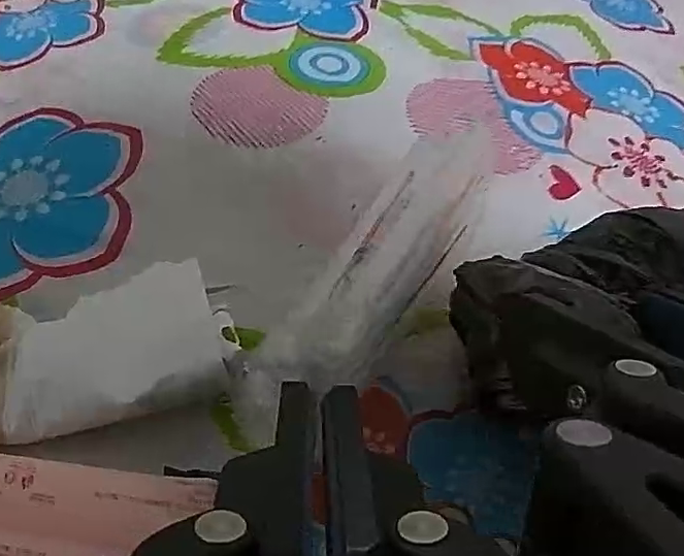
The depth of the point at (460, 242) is 8.0 inches.
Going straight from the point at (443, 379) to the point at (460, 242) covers 2.1 inches.
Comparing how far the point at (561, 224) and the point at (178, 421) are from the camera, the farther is the point at (561, 224).
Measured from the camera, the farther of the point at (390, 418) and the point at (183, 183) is the point at (183, 183).
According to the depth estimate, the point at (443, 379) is 6.7 inches from the camera.
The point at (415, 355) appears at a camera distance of 6.8 inches.
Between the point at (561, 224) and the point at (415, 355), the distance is 3.2 inches.
